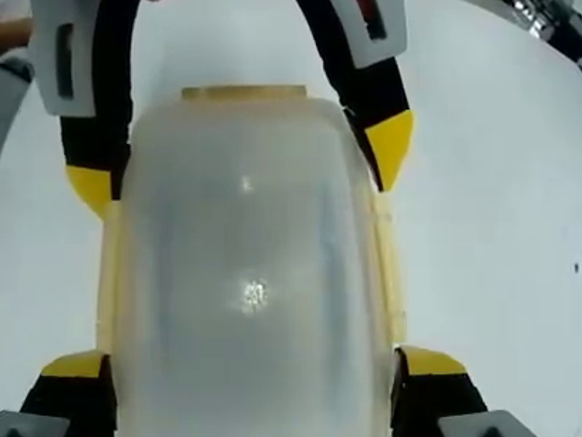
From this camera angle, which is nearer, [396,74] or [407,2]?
[396,74]

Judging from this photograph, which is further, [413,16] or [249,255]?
[413,16]

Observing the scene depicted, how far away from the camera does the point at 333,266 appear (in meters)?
0.170

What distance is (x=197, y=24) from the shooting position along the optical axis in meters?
0.257

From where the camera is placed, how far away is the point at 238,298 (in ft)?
0.518

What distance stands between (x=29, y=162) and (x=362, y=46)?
261 mm

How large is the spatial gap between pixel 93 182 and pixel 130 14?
0.070 meters

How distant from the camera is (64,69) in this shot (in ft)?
0.234

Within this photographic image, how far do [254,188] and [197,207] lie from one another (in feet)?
0.117

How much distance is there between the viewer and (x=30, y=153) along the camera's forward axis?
183 mm

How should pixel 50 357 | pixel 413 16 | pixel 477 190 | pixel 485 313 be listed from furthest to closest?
1. pixel 413 16
2. pixel 477 190
3. pixel 485 313
4. pixel 50 357

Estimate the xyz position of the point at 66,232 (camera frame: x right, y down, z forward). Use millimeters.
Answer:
(-156, 11, 168)

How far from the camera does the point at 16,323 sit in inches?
5.44

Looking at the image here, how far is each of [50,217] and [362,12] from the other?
229 millimetres

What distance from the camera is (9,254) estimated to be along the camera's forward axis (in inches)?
6.03

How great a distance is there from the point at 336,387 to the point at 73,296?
172 mm

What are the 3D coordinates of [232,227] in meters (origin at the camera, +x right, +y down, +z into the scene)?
(-0.033, 0.005, 0.171)

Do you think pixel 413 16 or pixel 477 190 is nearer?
pixel 477 190

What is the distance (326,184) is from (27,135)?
0.264 metres

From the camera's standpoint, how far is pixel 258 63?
242 mm

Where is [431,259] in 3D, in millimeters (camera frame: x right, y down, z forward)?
(102, 30, 199)

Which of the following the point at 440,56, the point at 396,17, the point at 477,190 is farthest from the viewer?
the point at 440,56

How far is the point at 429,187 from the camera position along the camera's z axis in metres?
0.220
